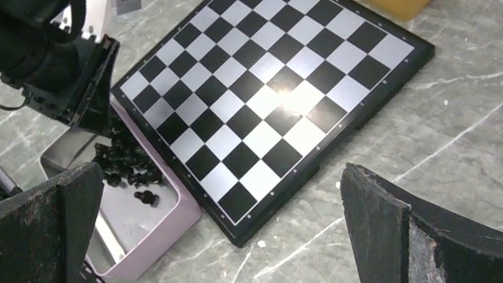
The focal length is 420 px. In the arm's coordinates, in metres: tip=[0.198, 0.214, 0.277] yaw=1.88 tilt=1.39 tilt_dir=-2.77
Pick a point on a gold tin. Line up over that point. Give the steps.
Gold tin: pixel (398, 1)
Spot straight below the gripper: (338, 281)
Offset right in the picture ~ 0.101 m
Offset up in the picture ~ 0.266 m
Picture right, in the arm's axes = (cos(yaw), sin(yaw)) = (cos(1.88), sin(1.88)) = (-0.304, 0.953)
Picture up, in the arm's axes = (-sin(yaw), cos(yaw)) = (-0.953, -0.304)
Move = offset right * picture right + offset up * picture up = 0.101 * (-0.304, 0.953) + 0.266 * (-0.953, -0.304) = (-0.284, 0.015) m
Goal = tip + move = (0.198, 0.214) + (-0.284, 0.015) = (-0.086, 0.229) m
Length of the move = sqrt((-0.284)**2 + 0.015**2) = 0.284 m
Lined up already (within 0.02 m)? 0.284 >= 0.02, so no
